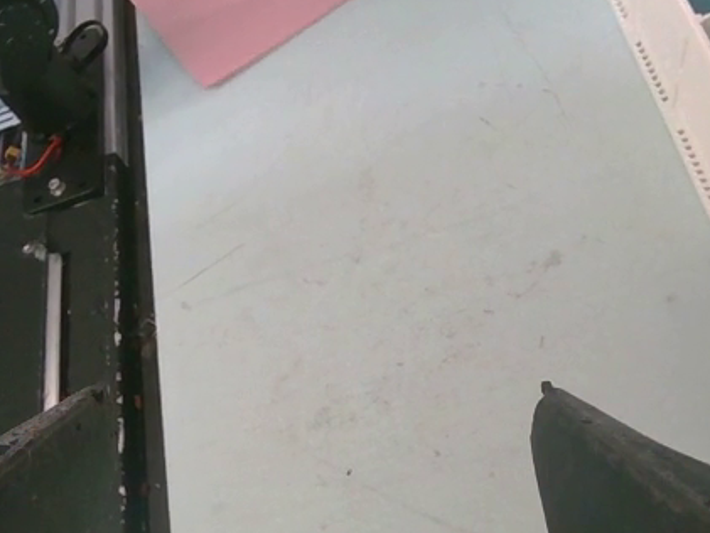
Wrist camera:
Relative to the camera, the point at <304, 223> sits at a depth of 51.7cm.
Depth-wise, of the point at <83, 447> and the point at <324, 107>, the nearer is the point at <83, 447>.
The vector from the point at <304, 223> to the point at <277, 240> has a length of 2.2cm.
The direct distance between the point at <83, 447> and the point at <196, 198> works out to 44.5cm.
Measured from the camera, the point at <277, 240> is 51.6cm away.
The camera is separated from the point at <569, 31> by 54.8cm.
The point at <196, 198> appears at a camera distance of 55.5cm.
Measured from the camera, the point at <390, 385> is 43.8cm away.
